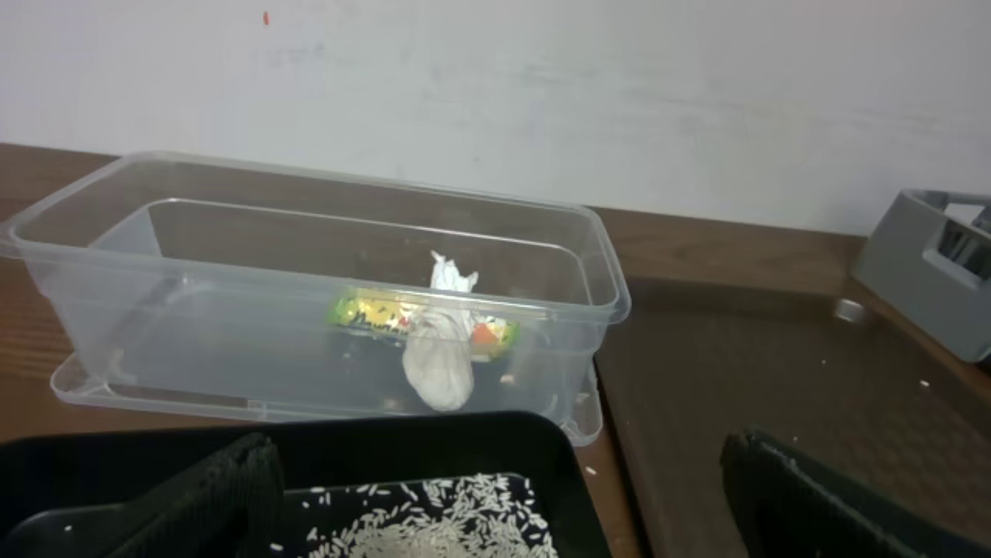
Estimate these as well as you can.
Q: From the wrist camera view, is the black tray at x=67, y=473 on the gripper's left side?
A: yes
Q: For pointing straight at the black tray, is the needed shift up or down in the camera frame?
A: down
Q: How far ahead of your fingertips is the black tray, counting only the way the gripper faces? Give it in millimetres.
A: approx. 93 mm
